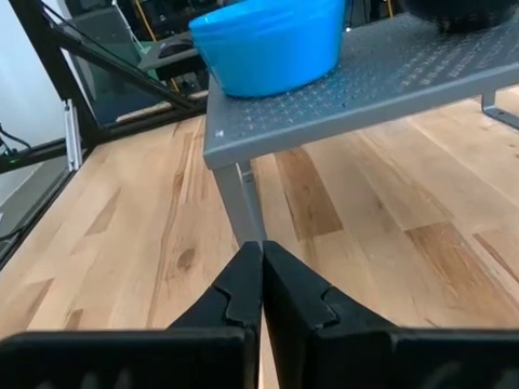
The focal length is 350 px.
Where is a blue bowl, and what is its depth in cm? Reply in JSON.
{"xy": [263, 63], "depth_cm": 23.5}
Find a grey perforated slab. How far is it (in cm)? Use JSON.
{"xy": [410, 69], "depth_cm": 22.9}
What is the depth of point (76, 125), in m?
0.710
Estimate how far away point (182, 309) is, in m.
0.296
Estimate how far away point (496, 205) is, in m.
0.292
